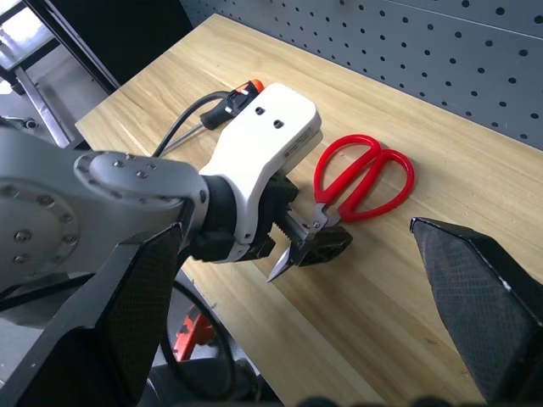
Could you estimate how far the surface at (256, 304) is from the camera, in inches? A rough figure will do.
Around 11 in
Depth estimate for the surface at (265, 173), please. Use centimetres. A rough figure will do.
Around 20 cm
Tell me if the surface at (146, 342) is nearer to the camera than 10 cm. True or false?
True
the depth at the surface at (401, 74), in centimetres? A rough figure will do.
Around 33 cm
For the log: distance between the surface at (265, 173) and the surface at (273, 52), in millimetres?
Around 321 mm
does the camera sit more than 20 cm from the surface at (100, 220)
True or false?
False
